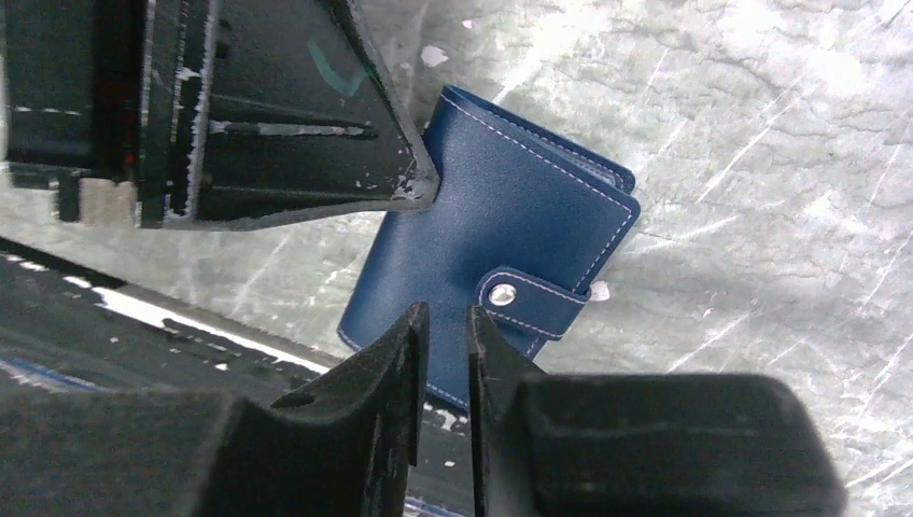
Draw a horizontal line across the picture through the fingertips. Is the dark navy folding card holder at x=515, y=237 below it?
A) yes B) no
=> B
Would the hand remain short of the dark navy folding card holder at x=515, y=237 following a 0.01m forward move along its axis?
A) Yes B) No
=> A
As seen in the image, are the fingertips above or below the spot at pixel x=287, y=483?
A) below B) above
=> B
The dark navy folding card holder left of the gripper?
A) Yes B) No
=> B
